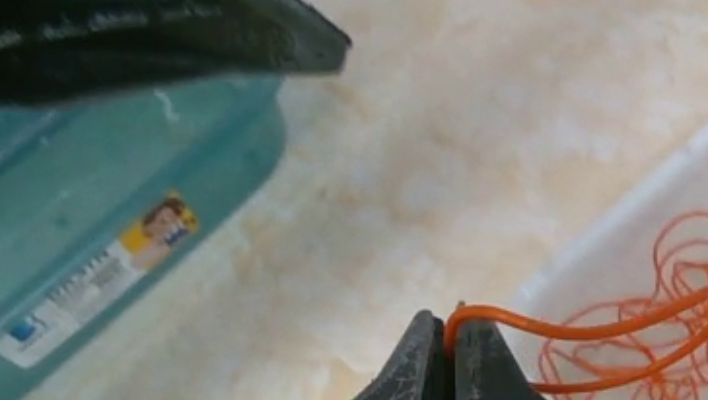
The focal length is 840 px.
How far away from the viewer does the point at (358, 298) sit?
=> About 488 millimetres.
What depth does the camera see the point at (629, 342) at?
=> About 413 millimetres.
Which is farther from the spot the photo was taken from, the point at (158, 74) or the point at (570, 154)?
=> The point at (570, 154).
How far is the point at (450, 0) from where the picture was taken?
=> About 602 millimetres.
